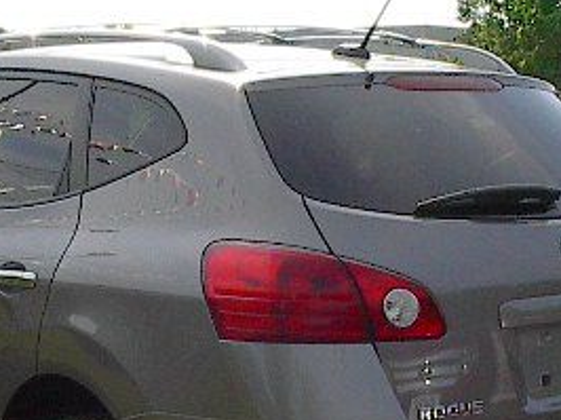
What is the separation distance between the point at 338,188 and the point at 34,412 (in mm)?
1167

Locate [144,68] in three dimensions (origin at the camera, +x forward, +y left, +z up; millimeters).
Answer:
(4277, 386, 400)

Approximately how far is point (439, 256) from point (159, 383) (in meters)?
0.75

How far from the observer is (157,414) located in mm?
3663

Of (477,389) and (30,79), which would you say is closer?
(477,389)

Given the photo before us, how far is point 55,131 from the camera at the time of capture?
440 cm

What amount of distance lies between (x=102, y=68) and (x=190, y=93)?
0.45 m

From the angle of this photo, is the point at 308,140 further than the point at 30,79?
No

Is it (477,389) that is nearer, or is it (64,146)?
(477,389)

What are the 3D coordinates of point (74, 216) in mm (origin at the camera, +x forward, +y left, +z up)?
(4144, 570, -17)

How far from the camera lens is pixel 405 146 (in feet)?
12.9

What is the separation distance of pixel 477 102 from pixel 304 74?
1.70ft

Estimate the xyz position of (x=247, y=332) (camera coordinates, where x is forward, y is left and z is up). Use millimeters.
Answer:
(3529, 77, -289)

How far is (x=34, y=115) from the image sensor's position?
179 inches

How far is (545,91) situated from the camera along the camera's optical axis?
15.0ft

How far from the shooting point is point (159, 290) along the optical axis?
12.3 ft

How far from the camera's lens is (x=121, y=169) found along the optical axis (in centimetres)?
412

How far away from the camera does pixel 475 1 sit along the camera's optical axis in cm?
5020

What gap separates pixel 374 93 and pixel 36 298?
108 centimetres

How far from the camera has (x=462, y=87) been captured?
14.0 ft

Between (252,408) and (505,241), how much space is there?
0.80 m
